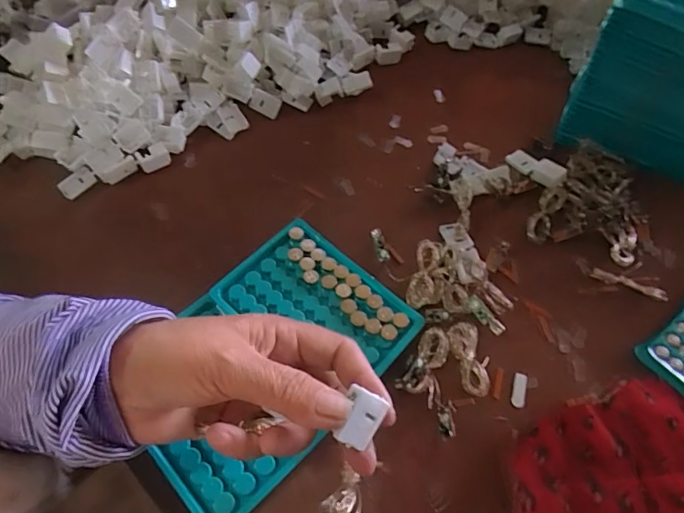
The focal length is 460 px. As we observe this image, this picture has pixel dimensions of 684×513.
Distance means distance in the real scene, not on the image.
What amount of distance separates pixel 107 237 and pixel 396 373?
0.256 metres

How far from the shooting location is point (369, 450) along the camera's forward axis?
22.5cm

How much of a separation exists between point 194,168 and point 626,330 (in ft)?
1.247

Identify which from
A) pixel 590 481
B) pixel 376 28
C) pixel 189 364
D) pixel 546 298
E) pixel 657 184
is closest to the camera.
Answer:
pixel 189 364

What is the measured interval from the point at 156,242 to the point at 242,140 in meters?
0.126

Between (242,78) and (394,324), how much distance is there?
27.1 centimetres

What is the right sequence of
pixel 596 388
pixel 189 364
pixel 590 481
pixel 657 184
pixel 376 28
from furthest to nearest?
1. pixel 376 28
2. pixel 657 184
3. pixel 596 388
4. pixel 590 481
5. pixel 189 364

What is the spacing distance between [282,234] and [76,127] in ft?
0.662

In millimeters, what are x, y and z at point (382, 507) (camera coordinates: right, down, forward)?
(25, 156, 283)

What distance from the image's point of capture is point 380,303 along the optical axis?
33.9cm

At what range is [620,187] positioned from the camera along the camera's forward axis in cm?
41.8

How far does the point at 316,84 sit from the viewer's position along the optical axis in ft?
1.459

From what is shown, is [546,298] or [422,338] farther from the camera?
[546,298]

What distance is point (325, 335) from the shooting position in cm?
25.8

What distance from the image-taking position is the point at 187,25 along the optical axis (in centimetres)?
41.8

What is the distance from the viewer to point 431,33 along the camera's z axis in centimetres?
52.5

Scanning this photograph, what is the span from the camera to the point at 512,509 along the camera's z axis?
27.9 centimetres

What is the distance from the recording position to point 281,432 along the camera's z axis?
0.747 feet

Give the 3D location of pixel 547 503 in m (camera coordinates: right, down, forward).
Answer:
(0.126, 0.151, 0.281)

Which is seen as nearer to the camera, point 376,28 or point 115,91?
point 115,91

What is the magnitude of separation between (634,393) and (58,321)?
0.357 m

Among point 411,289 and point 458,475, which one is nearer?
point 458,475

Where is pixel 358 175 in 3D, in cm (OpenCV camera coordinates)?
(1.5, -7.4, 41.5)
